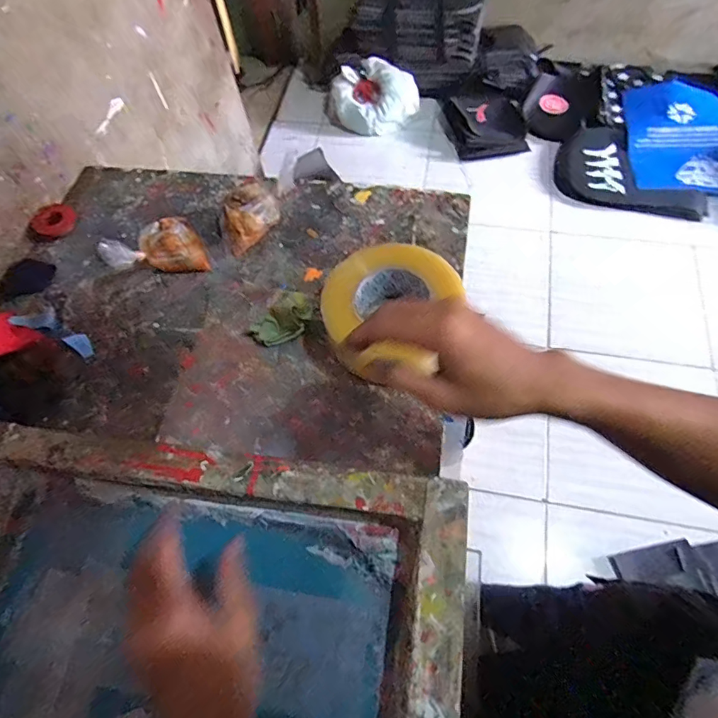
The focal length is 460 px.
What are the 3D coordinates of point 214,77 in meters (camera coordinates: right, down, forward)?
(-0.292, -0.568, 0.926)

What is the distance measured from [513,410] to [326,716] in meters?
0.28

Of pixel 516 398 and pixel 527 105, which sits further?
pixel 527 105

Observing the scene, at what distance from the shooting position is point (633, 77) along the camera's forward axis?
56.63 inches

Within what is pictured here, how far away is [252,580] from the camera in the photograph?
1.326 feet

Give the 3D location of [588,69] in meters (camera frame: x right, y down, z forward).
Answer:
(0.733, -0.924, 1.465)

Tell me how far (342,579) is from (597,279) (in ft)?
3.83

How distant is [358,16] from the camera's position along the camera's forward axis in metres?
1.43

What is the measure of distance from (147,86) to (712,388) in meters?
1.38

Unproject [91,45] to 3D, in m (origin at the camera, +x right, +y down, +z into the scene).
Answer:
(-0.372, -0.437, 0.639)

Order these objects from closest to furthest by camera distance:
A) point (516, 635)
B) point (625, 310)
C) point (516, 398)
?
point (516, 398) → point (516, 635) → point (625, 310)

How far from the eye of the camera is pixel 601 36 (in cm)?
143.1

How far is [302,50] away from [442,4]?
0.50 m

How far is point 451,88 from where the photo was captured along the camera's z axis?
145.5 centimetres

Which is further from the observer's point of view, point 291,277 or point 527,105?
point 527,105

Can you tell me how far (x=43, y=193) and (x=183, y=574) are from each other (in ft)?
1.83

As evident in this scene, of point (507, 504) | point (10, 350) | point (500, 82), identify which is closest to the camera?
point (10, 350)

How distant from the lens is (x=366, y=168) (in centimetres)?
147.8

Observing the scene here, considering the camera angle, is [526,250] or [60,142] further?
[526,250]

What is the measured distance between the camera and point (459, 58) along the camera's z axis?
1383 millimetres

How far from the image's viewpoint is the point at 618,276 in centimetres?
127.6

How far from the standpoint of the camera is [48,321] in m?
0.54

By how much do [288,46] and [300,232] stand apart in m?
1.34
